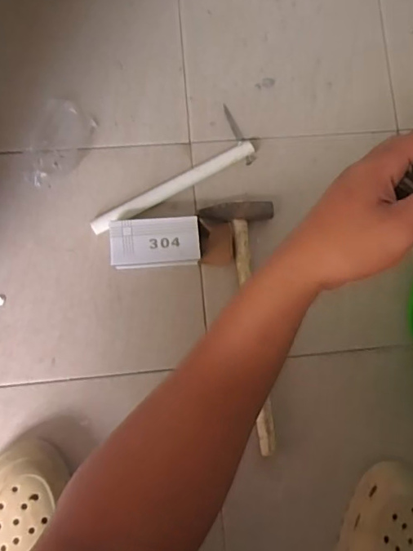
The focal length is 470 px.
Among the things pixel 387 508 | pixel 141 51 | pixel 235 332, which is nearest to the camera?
pixel 235 332

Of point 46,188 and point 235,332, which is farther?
point 46,188

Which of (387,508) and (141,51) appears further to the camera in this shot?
(141,51)

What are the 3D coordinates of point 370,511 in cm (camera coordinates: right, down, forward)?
(19.1, 27.2, 57.9)

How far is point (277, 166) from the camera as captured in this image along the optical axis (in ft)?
2.116

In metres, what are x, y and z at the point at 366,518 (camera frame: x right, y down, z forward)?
(0.186, 0.280, 0.577)

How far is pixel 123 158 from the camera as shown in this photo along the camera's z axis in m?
0.628

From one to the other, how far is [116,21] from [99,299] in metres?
0.387

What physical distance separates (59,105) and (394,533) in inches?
26.06

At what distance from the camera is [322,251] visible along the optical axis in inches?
11.78

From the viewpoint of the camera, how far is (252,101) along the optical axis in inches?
25.53

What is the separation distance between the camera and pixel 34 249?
2.000 ft

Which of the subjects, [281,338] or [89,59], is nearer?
[281,338]

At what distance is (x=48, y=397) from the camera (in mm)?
604

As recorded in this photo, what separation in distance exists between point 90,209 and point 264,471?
40.0 cm

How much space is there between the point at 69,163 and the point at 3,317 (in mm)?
213

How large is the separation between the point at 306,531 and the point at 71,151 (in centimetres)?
56.3

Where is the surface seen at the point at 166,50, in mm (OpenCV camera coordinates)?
(-56, -318, 642)

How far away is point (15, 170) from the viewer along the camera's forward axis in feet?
1.985

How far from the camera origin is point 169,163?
0.637 m

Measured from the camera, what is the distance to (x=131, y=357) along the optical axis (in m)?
0.614

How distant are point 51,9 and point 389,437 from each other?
0.735 metres

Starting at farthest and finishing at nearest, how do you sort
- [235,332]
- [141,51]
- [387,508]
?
[141,51] → [387,508] → [235,332]
